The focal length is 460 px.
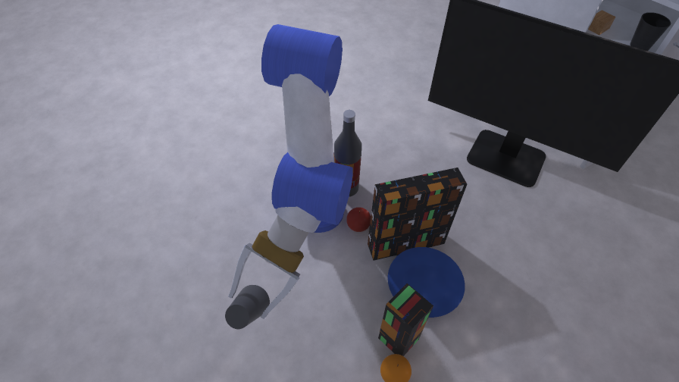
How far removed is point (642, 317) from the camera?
115.4 cm

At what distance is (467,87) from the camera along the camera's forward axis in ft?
4.442

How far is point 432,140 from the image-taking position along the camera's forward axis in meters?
1.515

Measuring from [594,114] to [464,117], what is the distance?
0.448m

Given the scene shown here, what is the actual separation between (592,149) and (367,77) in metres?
0.795

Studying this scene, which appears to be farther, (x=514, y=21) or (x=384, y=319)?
(x=514, y=21)

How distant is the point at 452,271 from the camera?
47.59 inches

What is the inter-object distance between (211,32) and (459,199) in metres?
1.290

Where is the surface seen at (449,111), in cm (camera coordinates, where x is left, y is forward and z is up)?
(-38.3, 160.2, 27.9)

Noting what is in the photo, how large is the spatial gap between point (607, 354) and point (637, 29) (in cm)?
101.0

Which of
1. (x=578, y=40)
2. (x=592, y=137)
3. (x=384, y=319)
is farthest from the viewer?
(x=592, y=137)

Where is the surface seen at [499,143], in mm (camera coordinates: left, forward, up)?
(-523, 1498, 155)

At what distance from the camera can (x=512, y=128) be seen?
4.506 feet

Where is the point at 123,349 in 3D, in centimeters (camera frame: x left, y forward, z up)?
(51.3, 108.7, -37.6)

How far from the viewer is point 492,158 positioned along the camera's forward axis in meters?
1.459

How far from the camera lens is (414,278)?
3.958ft

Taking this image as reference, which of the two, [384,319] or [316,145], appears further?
[384,319]

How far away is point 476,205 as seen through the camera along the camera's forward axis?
1.359 meters

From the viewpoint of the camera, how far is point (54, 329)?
111.4 cm

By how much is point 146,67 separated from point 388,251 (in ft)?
3.849

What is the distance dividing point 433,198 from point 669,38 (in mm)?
669

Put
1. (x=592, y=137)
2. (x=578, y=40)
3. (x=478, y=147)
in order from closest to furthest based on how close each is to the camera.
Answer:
(x=578, y=40) < (x=592, y=137) < (x=478, y=147)

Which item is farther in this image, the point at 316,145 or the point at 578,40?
the point at 578,40
